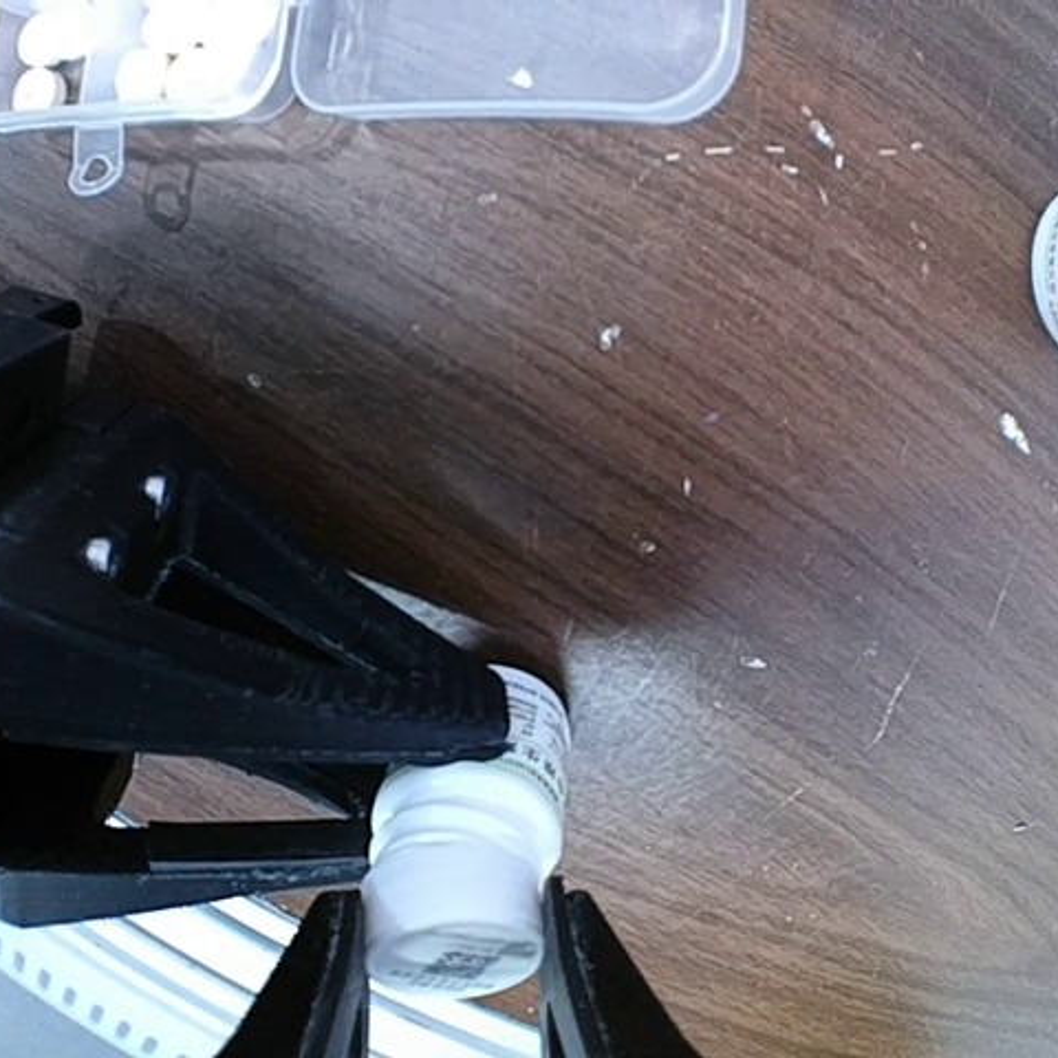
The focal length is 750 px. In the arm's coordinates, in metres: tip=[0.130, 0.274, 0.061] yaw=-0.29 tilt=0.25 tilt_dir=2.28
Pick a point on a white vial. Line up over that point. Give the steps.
White vial: pixel (468, 836)
Where the gripper would land: (454, 924)
Offset right in the picture ≈ 0.001 m
Offset up in the picture ≈ 0.011 m
Picture right, in the arm's axes = (cos(yaw), sin(yaw)) = (cos(-0.29), sin(-0.29)) = (0.958, -0.286)
Picture up, in the arm's axes = (-sin(yaw), cos(yaw)) = (0.286, 0.958)
Move = offset right × picture right + offset up × picture up = 0.001 × (0.958, -0.286) + 0.011 × (0.286, 0.958) = (0.004, 0.010) m
New position = tip + move = (0.130, 0.274) + (0.004, 0.010) = (0.134, 0.284) m
Distance to move = √(0.004² + 0.010²) = 0.011 m
Lined up before the move (within 0.02 m)? 0.011 < 0.02, so yes
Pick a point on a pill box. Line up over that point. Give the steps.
Pill box: pixel (591, 60)
Where the gripper would land: (454, 924)
Offset right in the picture ≈ 0.015 m
Offset up in the picture ≈ 0.119 m
Picture right, in the arm's axes = (cos(yaw), sin(yaw)) = (cos(-0.29), sin(-0.29)) = (0.958, -0.286)
Picture up, in the arm's axes = (-sin(yaw), cos(yaw)) = (0.286, 0.958)
Move = offset right × picture right + offset up × picture up = 0.015 × (0.958, -0.286) + 0.119 × (0.286, 0.958) = (0.048, 0.110) m
New position = tip + move = (0.130, 0.274) + (0.048, 0.110) = (0.178, 0.384) m
Distance to move = √(0.048² + 0.110²) = 0.120 m
Lined up before the move (within 0.02 m)? 0.120 ≥ 0.02, so no
